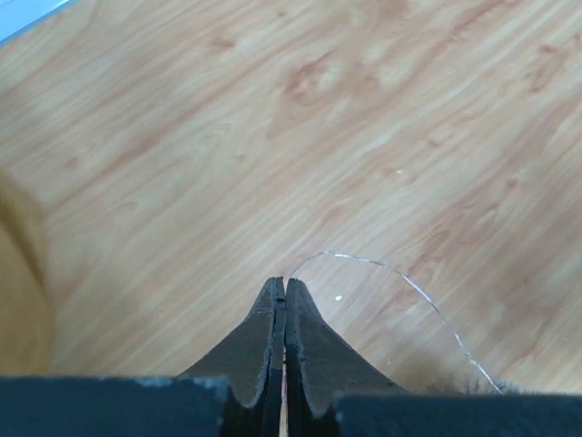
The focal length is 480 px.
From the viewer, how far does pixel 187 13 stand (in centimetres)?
38.6

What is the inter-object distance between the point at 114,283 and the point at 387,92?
0.272 meters

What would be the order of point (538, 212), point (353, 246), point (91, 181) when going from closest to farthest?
point (91, 181) → point (353, 246) → point (538, 212)

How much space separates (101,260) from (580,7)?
0.505 m

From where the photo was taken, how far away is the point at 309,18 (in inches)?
16.12

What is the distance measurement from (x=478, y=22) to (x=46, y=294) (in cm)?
43.3

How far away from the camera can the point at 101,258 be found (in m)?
0.346

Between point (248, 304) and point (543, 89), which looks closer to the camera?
point (248, 304)

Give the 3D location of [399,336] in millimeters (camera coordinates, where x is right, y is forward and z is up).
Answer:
(89, 390, -97)

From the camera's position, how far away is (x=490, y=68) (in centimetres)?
44.5

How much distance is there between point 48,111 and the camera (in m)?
0.351

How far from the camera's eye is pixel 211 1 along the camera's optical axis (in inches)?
15.40

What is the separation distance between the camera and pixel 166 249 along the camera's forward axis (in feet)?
1.173

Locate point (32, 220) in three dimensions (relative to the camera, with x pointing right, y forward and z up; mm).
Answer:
(-181, 332, -1)

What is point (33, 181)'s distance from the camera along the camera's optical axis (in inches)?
13.49

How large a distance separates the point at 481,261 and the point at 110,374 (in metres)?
0.314
